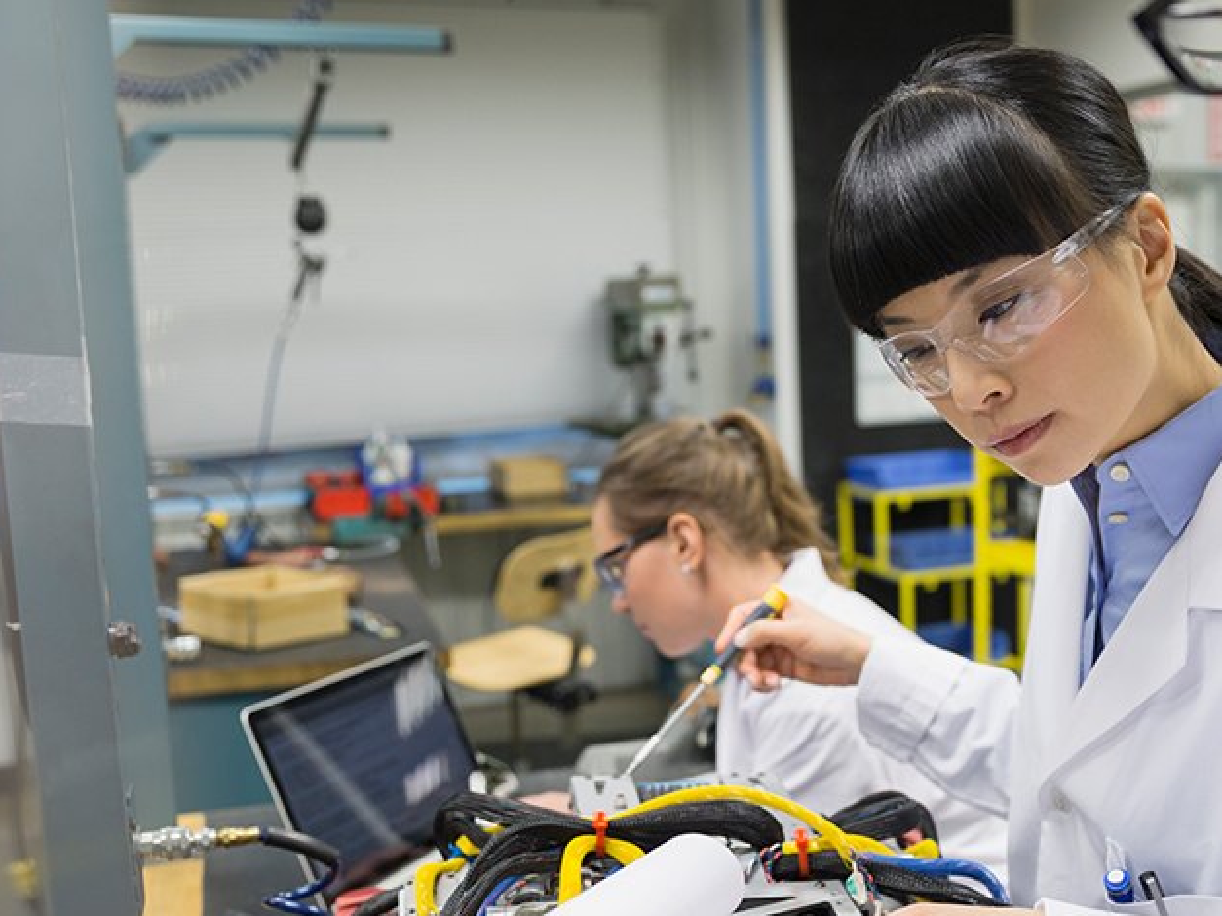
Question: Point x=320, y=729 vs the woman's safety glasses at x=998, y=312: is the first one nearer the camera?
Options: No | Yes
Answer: No

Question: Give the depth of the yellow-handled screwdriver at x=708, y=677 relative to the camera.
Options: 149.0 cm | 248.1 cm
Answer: 149.0 cm

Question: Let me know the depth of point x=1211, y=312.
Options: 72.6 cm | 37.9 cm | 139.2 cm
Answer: 139.2 cm

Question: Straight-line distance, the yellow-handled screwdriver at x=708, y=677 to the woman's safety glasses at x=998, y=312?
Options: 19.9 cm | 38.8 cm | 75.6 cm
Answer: 38.8 cm

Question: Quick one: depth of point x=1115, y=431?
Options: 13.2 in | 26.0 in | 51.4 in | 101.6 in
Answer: 51.4 in

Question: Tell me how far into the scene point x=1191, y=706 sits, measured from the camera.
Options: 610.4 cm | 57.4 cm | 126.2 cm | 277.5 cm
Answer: 126.2 cm

